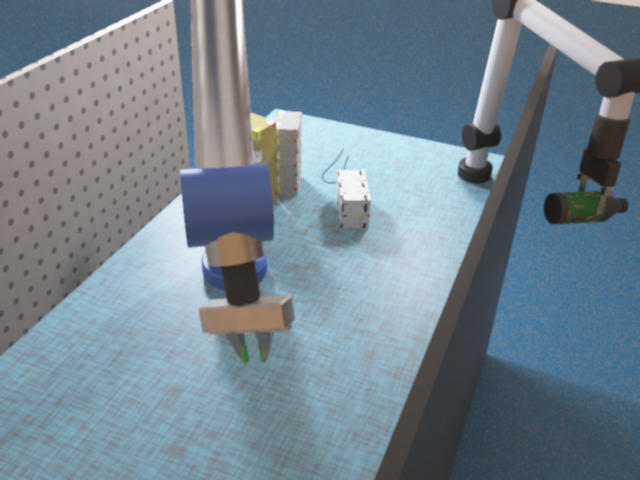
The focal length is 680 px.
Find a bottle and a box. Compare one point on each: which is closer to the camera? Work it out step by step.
Bottle: at (580, 207), depth ≈ 127.9 cm
Box: at (353, 199), depth ≈ 145.4 cm
Comparison: 127.9 < 145.4
Closer to the camera: bottle
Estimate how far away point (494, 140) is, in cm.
160.7
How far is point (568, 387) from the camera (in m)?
2.082
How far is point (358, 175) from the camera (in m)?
1.536
